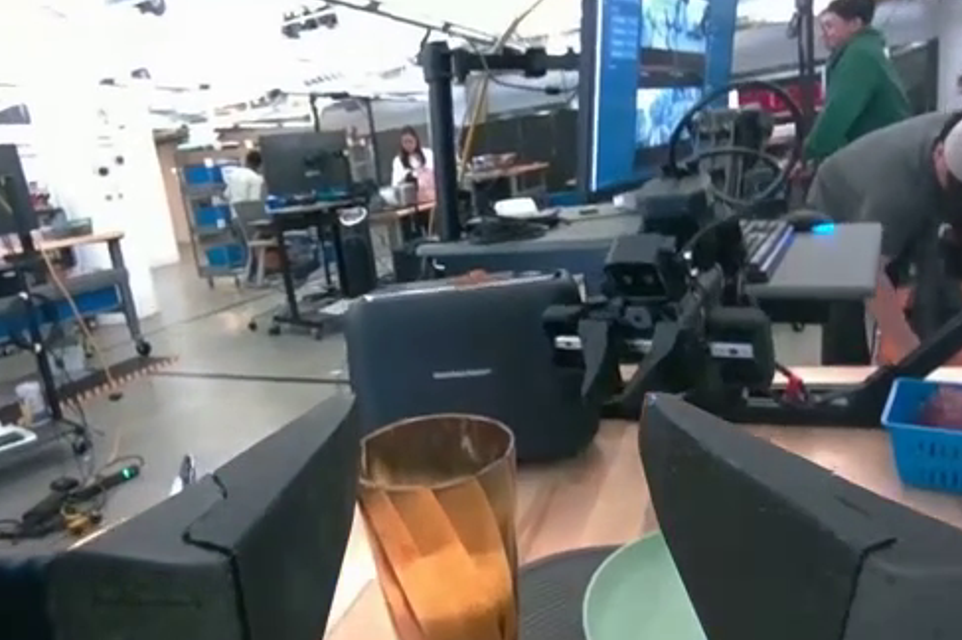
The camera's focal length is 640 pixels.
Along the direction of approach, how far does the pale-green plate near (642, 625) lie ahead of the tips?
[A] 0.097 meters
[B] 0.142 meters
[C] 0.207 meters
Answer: C
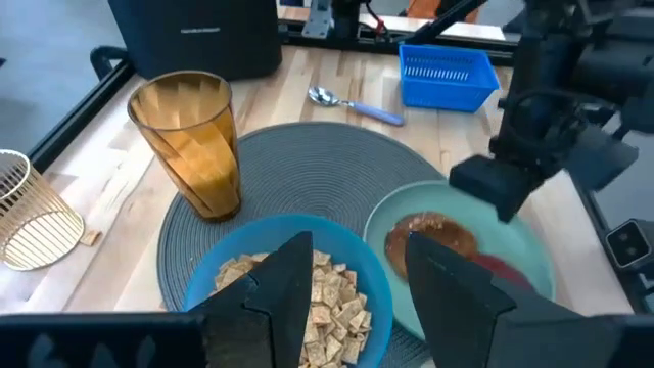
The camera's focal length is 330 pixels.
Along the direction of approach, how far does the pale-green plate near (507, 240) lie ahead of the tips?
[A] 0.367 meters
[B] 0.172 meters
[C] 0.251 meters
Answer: C
